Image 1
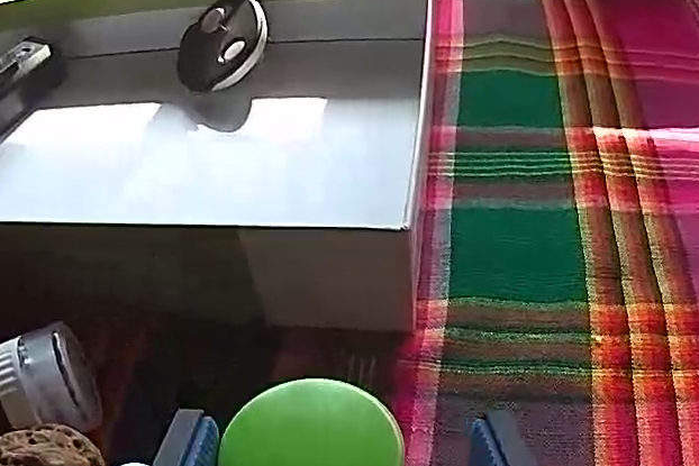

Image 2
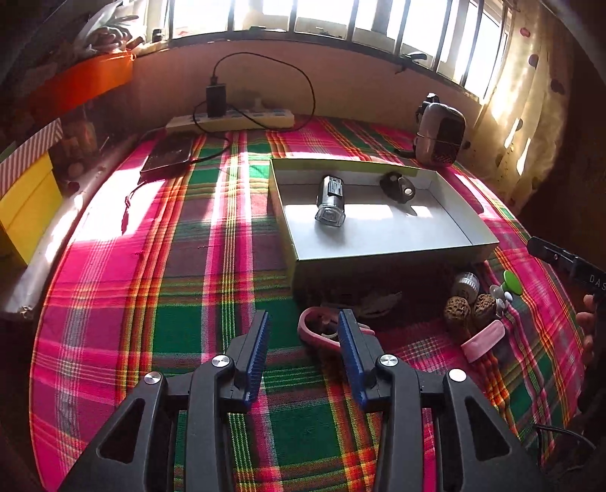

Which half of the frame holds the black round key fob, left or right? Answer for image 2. right
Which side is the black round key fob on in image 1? left
